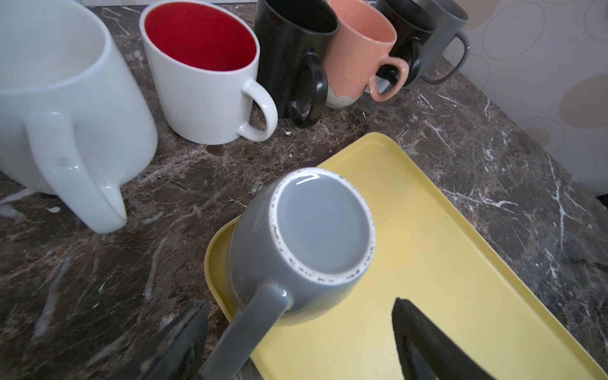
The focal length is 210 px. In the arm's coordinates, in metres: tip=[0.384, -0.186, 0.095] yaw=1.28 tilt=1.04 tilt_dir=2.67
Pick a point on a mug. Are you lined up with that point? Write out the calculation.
Mug: pixel (312, 236)
Going straight down, the gripper lands at: (299, 313)
Gap right in the picture ≈ 0.000 m
Gap up in the picture ≈ 0.027 m
Picture right, in the arm's axes = (cos(yaw), sin(yaw)) = (cos(1.28), sin(1.28)) = (0.287, 0.958)
Picture up, in the arm's axes = (-sin(yaw), cos(yaw)) = (-0.958, 0.287)
Move = gap right * picture right + gap up * picture up = 0.000 * (0.287, 0.958) + 0.027 * (-0.958, 0.287) = (-0.026, 0.008) m
Target = tip + move = (0.384, -0.186) + (-0.026, 0.008) = (0.358, -0.178) m
Distance to move = sqrt((-0.026)^2 + 0.008^2) = 0.027 m
Lined up (within 0.02 m)? 0.027 >= 0.02, so no
